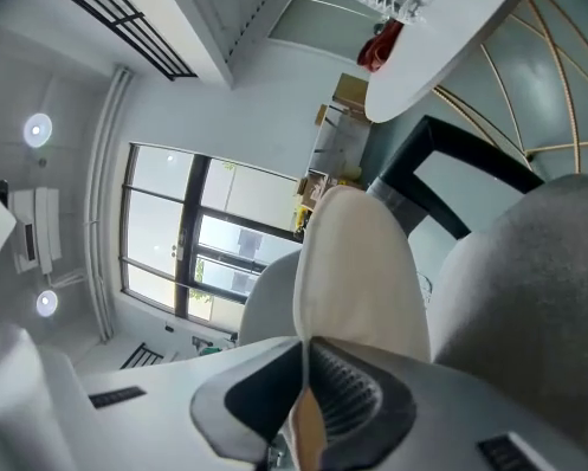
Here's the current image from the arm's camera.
camera range to the spot at pixel (368, 165) - 2.12 m
Euclidean the spot at pixel (368, 165)–the spot at pixel (418, 159) - 2.24 m
the spot at pixel (285, 85) depth (from camera) - 2.42 m
the spot at pixel (353, 154) distance from viewpoint - 2.44 m
range to the spot at pixel (360, 110) - 2.34 m
